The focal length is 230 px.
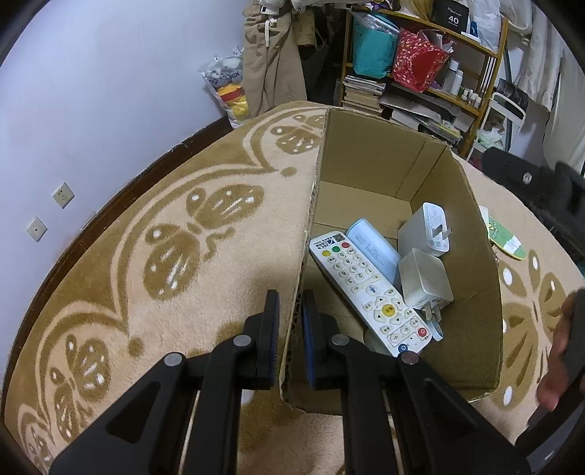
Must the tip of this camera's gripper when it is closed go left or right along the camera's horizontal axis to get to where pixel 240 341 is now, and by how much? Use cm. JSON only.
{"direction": "left", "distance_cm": 1.8}

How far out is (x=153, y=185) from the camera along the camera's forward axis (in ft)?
3.163

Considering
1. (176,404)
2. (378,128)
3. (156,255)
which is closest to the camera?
(176,404)

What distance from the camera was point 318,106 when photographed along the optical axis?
48.8 centimetres

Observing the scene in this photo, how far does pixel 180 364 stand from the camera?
0.204ft

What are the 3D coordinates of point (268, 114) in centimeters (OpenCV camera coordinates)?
(-4.8, -27.9, 45.6)

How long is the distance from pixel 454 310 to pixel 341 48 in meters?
1.169

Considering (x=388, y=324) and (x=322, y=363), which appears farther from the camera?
(x=388, y=324)

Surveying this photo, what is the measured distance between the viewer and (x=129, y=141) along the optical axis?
76.1 cm

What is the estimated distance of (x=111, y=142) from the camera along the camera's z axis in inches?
26.81

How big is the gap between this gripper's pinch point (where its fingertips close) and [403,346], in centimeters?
9.9

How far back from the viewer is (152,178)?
37.43 inches

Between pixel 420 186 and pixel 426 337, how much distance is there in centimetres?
19.0

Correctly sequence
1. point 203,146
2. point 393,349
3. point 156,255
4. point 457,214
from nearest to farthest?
point 393,349 → point 457,214 → point 156,255 → point 203,146

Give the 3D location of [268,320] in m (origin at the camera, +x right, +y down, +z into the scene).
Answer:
(-0.009, 0.035, 0.093)

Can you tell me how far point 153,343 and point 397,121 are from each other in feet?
3.911

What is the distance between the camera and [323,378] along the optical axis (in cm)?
6.5

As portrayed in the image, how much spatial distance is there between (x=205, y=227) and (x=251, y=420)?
8.89 inches

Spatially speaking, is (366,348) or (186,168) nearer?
(366,348)

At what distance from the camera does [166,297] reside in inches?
8.58

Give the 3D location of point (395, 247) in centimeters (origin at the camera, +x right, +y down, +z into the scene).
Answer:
(12.1, 1.0, 24.0)

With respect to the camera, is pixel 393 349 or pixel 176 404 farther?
pixel 393 349

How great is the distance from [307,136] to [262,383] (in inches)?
15.89

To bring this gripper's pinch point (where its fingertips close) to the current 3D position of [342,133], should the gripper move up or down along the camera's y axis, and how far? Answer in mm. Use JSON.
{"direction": "up", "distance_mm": 147}

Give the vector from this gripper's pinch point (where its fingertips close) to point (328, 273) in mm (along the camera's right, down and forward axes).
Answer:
(35, -4, 67)

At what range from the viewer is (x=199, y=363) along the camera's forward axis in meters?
0.069

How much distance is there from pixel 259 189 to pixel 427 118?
0.992 meters
